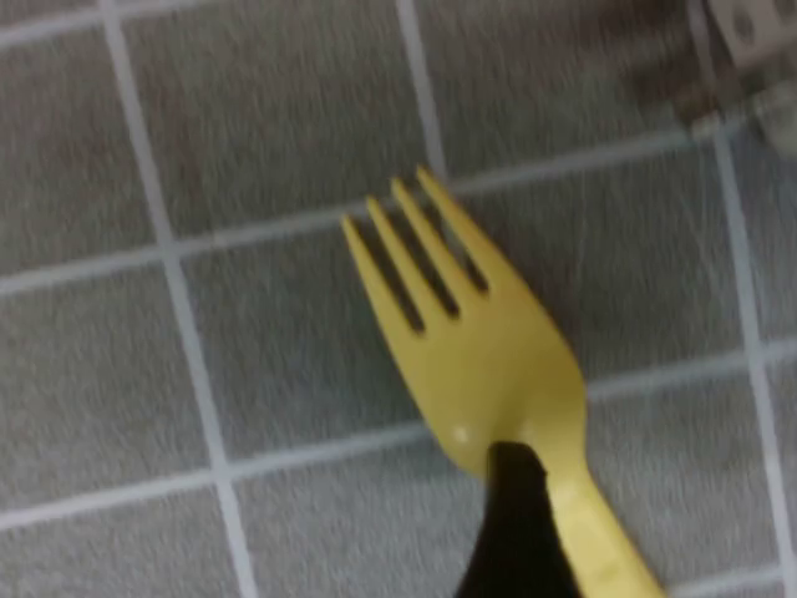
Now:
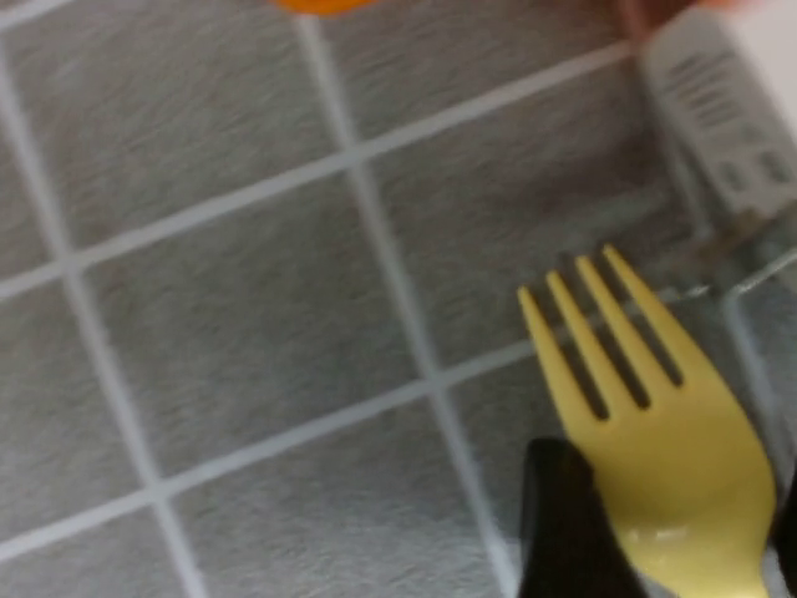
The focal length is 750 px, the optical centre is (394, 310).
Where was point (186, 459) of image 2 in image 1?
[200, 221]
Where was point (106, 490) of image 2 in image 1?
[120, 237]
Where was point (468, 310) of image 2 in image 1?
[486, 128]
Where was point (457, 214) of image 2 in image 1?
[491, 35]
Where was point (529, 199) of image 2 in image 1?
[560, 32]
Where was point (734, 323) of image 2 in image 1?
[725, 180]
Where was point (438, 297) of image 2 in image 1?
[460, 110]
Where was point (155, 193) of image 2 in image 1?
out of view
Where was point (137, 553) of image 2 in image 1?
[140, 302]
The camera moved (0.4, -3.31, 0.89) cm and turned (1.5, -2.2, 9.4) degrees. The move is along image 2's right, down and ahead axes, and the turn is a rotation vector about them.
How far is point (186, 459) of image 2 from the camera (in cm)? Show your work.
Same point in image 1: (200, 221)
Lens distortion: small
With the camera's turn undone = (200, 221) rotated by (-1.5, 2.2, -9.4) degrees = (221, 272)
Parallax in y = 272 − 459 = -187 px
Pixels from centre = 272 − 310 = -38 px
Depth = (focal length × move down − pixels from centre × move ahead) / parallax = (750 × (-3.31) − (-38) × 0.89) / (-187) = (-2482.5 − (-33.82)) / (-187) = -2448.68 / (-187) = 13.1 cm
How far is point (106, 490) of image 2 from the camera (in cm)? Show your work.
Same point in image 1: (120, 237)
Lens distortion: small
With the camera's turn undone = (120, 237) rotated by (-1.5, 2.2, -9.4) degrees = (146, 300)
Parallax in y = 300 − 490 = -190 px
Pixels from centre = 300 − 310 = -10 px
Depth = (focal length × move down − pixels from centre × move ahead) / parallax = (750 × (-3.31) − (-10) × 0.89) / (-190) = (-2482.5 − (-8.9)) / (-190) = -2473.6 / (-190) = 13.0 cm
